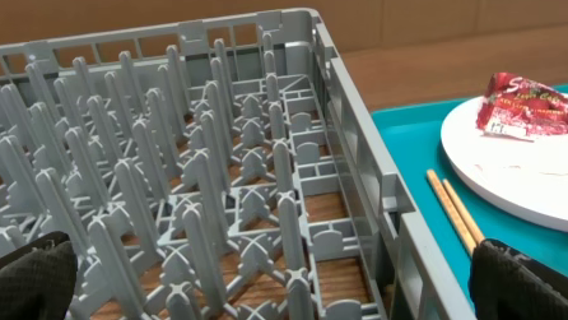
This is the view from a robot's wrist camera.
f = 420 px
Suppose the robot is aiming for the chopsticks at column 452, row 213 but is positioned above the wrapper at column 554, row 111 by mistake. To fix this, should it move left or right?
left
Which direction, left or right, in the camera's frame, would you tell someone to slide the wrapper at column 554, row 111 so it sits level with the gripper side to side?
left
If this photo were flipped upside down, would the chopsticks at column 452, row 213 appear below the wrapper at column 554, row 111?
no
